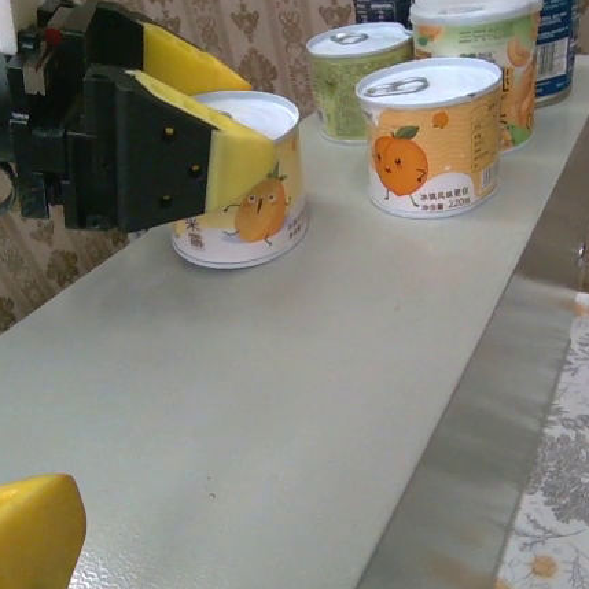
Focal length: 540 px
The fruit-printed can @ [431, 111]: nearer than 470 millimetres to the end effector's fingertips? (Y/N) Y
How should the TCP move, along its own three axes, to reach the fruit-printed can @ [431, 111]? right 42 millimetres, up 43 millimetres, forward 194 millimetres
